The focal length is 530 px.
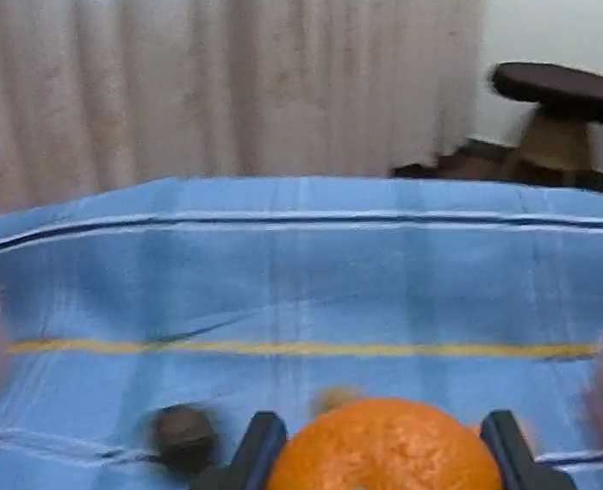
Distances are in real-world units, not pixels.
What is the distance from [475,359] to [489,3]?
2.427m

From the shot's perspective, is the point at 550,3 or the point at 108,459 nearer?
the point at 108,459

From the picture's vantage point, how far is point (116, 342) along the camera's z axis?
0.990 feet

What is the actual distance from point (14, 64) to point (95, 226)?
699 mm

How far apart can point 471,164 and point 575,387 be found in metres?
2.236

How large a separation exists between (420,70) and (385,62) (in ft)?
0.855

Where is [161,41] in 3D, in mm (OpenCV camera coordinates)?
(-313, -440, 1060)

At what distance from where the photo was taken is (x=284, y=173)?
1.421 meters

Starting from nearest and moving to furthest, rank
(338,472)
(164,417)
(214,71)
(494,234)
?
1. (338,472)
2. (164,417)
3. (494,234)
4. (214,71)

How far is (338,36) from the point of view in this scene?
1.499m

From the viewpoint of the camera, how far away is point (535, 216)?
30.3 cm

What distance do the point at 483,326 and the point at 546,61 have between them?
2.363 m

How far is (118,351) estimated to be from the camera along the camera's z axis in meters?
0.295

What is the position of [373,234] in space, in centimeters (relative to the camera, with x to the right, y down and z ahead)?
(4.2, -0.6, 30.8)

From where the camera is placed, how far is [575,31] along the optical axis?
205.3 cm

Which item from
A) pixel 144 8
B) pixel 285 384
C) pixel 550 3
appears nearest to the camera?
pixel 285 384

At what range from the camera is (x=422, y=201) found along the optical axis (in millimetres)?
318

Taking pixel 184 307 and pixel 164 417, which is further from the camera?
pixel 184 307

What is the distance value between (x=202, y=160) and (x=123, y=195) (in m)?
0.923

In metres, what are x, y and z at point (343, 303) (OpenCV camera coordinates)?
(0.024, 0.033, 0.300)

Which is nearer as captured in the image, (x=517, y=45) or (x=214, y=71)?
(x=214, y=71)

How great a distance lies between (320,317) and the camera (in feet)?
0.975

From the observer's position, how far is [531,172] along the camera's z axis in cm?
195.0
